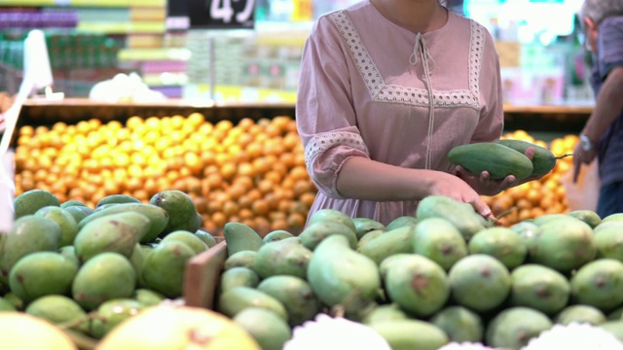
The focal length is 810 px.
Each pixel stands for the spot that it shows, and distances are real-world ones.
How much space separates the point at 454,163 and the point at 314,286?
1.03 m

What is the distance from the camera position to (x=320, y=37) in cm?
217

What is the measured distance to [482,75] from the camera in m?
2.31

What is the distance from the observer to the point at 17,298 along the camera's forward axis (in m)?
1.31

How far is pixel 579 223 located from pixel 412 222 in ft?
1.01

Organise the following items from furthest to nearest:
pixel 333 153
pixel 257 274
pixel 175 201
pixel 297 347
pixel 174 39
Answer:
pixel 174 39, pixel 333 153, pixel 175 201, pixel 257 274, pixel 297 347

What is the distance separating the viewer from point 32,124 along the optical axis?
4574 millimetres

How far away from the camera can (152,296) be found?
1.29 meters

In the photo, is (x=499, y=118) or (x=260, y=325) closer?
(x=260, y=325)

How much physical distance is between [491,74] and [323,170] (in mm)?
634

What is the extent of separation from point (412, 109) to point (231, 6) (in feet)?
8.10

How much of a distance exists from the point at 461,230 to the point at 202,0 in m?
3.34

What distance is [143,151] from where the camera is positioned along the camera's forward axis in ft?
14.2

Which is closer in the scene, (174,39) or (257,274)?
(257,274)

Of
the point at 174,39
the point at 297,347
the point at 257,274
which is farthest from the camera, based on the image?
the point at 174,39

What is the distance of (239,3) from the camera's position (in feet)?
14.4

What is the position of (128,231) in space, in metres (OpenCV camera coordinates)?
(-0.30, 0.09, 1.34)

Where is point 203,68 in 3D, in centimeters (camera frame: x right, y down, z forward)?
(-92, -91, 695)

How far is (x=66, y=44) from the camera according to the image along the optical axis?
6.65m

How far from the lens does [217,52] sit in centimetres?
668

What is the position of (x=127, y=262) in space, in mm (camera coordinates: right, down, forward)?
(-288, 138, 1269)

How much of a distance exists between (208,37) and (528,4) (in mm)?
2851

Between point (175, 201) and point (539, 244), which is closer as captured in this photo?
point (539, 244)
